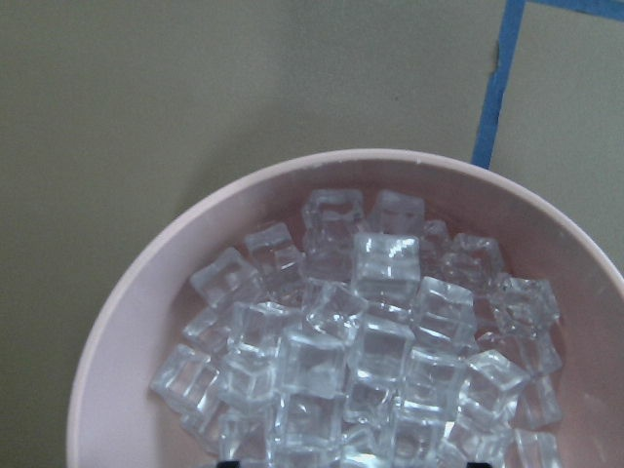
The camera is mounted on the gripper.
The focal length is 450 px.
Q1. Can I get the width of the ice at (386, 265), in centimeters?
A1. approximately 2.7 centimeters

